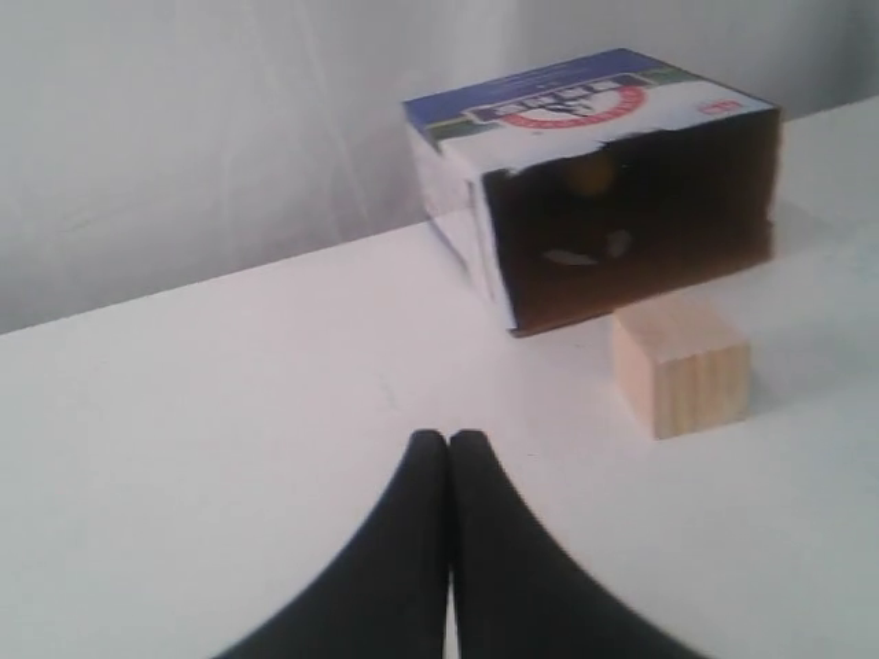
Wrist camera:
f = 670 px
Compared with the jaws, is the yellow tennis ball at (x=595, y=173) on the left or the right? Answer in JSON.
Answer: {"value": "right"}
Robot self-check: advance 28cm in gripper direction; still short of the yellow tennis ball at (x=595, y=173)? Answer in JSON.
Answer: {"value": true}
